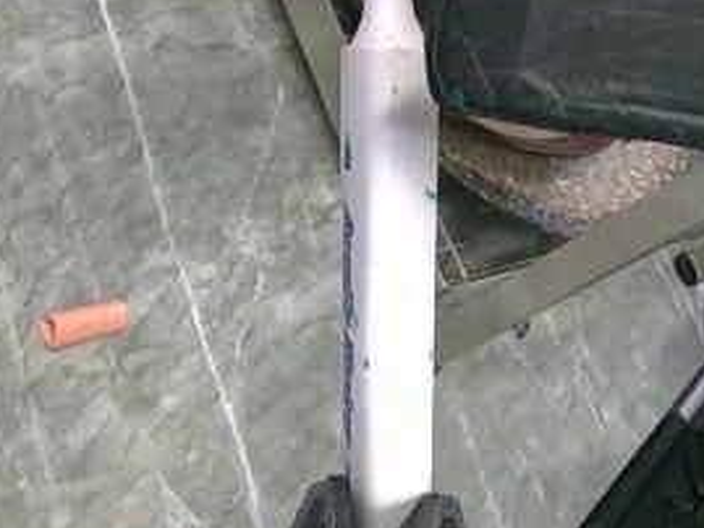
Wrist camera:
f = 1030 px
**What's the distance from my viewpoint to the surface at (x=650, y=453) in centimeters? Just the number.**
56.0

**How much more remote from the camera is the surface at (x=176, y=487) than the surface at (x=386, y=382) in centimeters? Just the number.**
25.4

**How far from the camera would you say the surface at (x=396, y=236) is in centimeters? Just the number.**
13.1

**How far away does the surface at (x=276, y=158) sit from the point where this was shot in centimeters? Just the number.**
49.1

